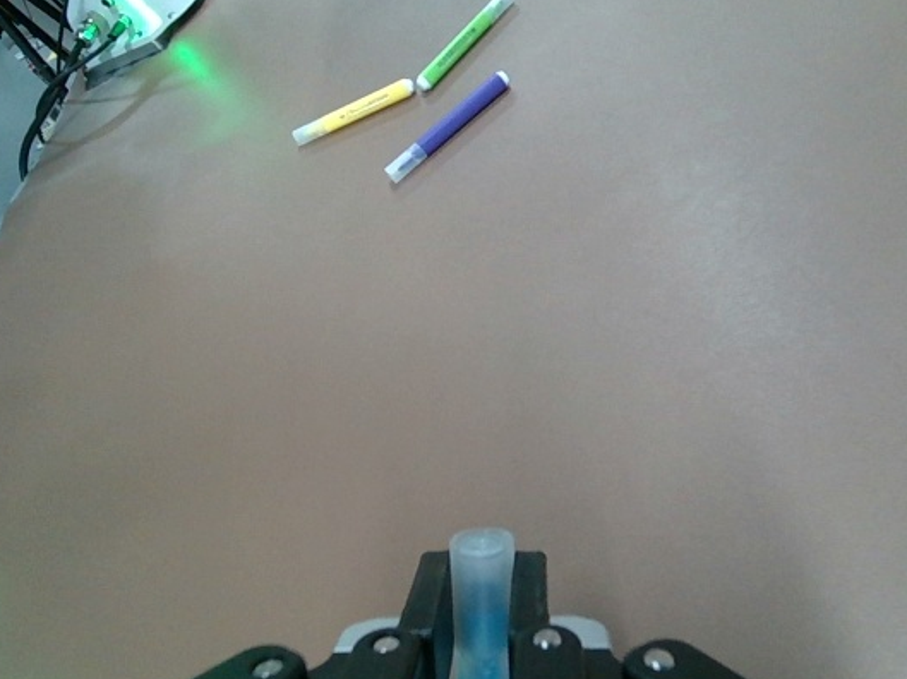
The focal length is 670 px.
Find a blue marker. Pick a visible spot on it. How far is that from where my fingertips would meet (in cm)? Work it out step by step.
Where the fingertips would meet: pixel (483, 589), depth ≈ 16.4 cm
Blue marker: pixel (494, 86), depth ≈ 56.1 cm
Ahead = object depth - fingertip depth = 56.1 - 16.4 = 39.7 cm
Right of the fingertips ≈ -1.7 cm
Down from the fingertips ≈ -28.1 cm
Total distance = √(ahead² + right² + down²) = √(39.7² + (-1.7)² + (-28.1)²) = 48.7 cm
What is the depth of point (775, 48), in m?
0.466
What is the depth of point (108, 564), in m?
0.454
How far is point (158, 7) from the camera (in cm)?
97.3
